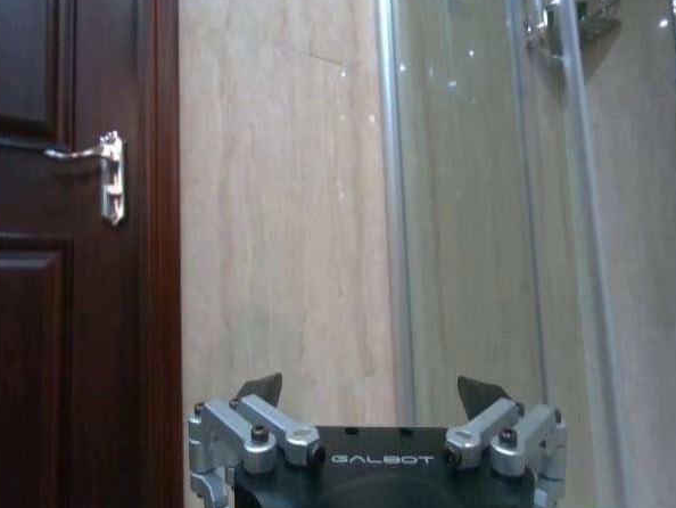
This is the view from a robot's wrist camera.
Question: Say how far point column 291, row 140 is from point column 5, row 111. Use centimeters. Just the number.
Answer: 53

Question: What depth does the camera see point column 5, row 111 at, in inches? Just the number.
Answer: 28

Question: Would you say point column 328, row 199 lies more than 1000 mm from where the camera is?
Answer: no

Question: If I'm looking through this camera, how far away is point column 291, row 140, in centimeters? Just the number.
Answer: 84

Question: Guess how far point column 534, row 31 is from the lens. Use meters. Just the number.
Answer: 0.63

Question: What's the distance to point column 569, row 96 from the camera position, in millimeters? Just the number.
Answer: 593

